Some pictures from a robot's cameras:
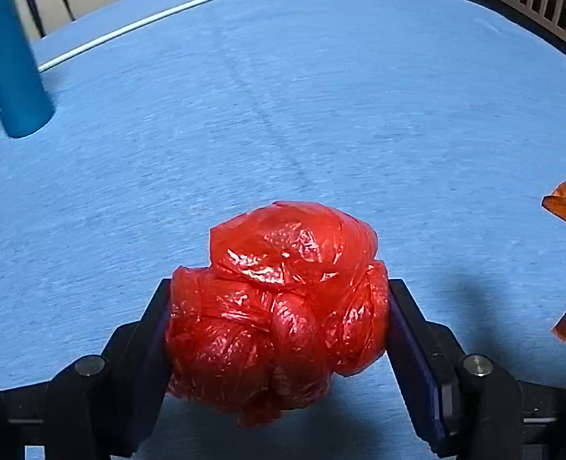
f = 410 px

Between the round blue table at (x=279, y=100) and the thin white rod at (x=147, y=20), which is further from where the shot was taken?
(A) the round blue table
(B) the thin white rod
(B)
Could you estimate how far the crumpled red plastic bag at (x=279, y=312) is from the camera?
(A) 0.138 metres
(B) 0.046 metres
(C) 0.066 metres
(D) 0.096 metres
(D)
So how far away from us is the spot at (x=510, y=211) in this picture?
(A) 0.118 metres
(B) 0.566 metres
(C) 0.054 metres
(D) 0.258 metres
(D)
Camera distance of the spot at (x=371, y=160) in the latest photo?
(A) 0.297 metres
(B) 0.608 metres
(A)
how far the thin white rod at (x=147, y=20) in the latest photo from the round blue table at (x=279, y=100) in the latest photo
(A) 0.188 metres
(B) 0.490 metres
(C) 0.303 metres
(C)
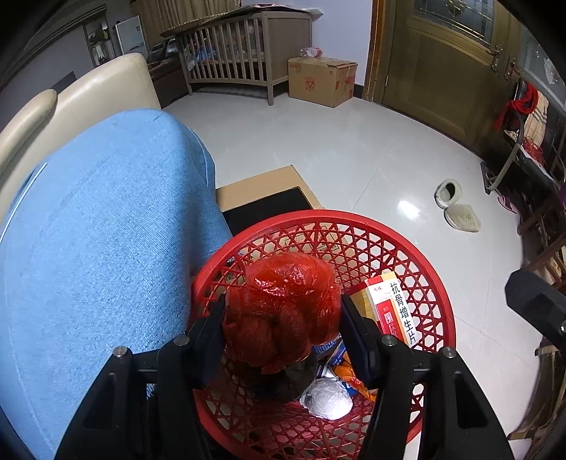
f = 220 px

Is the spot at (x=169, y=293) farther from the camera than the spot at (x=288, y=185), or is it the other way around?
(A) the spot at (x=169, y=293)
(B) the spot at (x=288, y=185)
(B)
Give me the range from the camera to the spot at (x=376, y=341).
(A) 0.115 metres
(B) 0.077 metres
(B)
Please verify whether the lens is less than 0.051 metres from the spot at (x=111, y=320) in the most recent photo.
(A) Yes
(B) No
(B)
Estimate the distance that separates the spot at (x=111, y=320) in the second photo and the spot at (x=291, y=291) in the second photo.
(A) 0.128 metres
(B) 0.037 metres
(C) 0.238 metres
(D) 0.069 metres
(A)
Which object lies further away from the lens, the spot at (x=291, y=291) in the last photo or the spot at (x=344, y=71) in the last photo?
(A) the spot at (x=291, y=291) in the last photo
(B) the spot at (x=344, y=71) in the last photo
(B)
